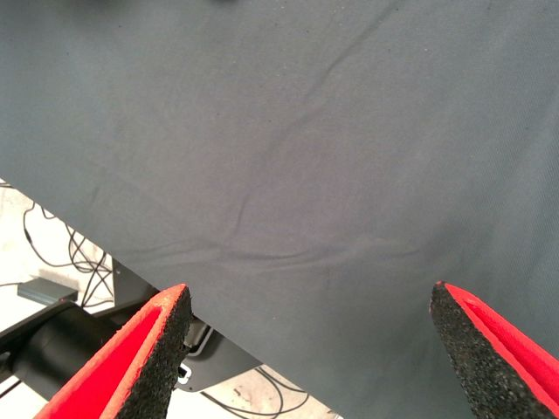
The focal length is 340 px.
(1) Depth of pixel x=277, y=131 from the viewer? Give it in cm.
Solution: 23.1
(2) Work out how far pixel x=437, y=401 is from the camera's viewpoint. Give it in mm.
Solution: 230
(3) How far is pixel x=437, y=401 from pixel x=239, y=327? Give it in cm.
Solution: 14.9
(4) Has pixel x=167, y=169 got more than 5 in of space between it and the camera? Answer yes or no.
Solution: yes
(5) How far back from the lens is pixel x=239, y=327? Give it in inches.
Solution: 10.2
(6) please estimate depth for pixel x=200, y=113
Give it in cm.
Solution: 24.1
